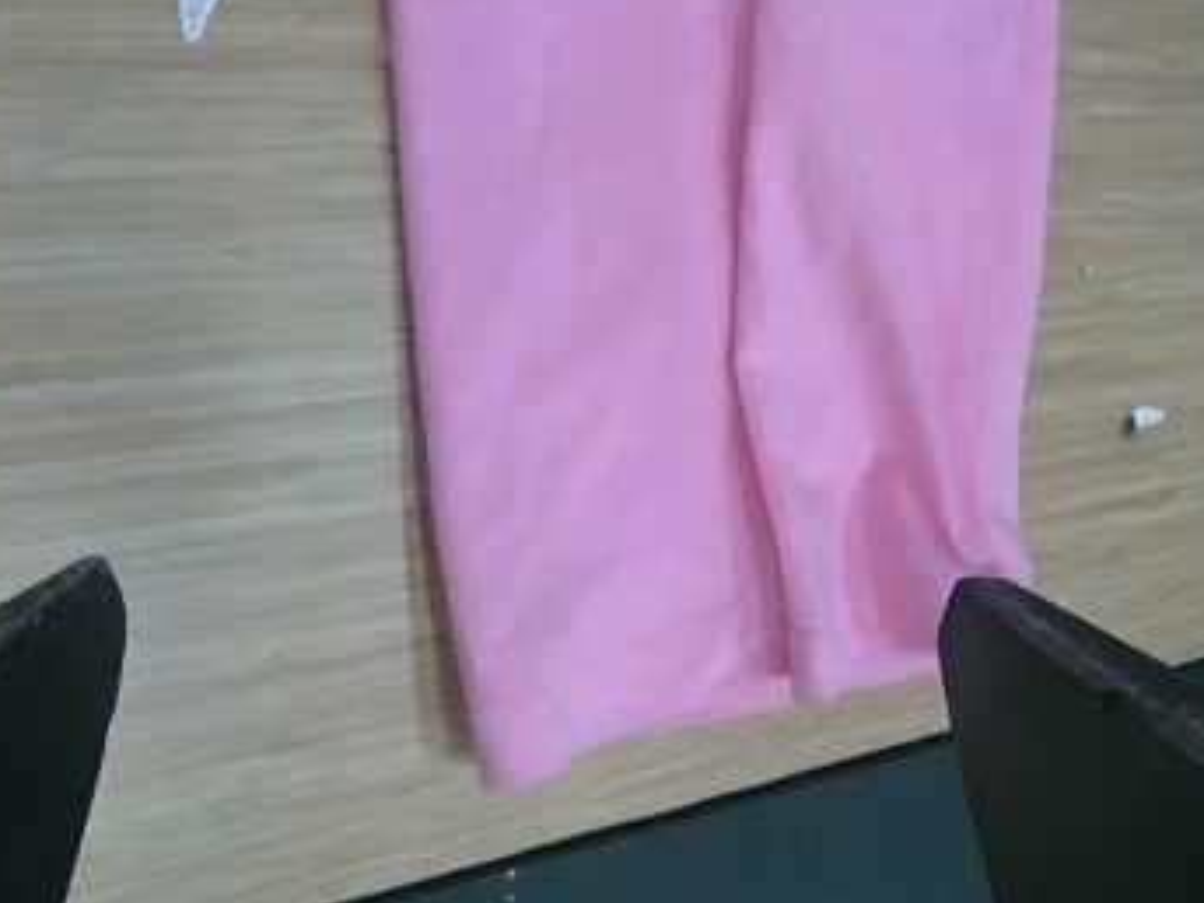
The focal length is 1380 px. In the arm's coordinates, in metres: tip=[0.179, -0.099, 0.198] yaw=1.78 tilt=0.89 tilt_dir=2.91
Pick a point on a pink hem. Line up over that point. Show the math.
Pink hem: pixel (589, 715)
Going straight down, the gripper lands at: (160, 423)
Gap right in the picture ≈ 0.114 m
Gap up in the picture ≈ -0.087 m
Picture right, in the arm's axes = (cos(yaw), sin(yaw)) = (cos(1.78), sin(1.78)) = (-0.208, 0.978)
Picture up, in the arm's axes = (-sin(yaw), cos(yaw)) = (-0.978, -0.208)
Move = gap right · picture right + gap up · picture up = 0.114 · (-0.208, 0.978) + (-0.087) · (-0.978, -0.208) = (0.061, 0.130) m
Target = tip + move = (0.179, -0.099) + (0.061, 0.130) = (0.240, 0.031) m
Distance to move = √(0.061² + 0.130²) = 0.144 m
Lined up to begin with (within 0.02 m)? 0.144 ≥ 0.02, so no
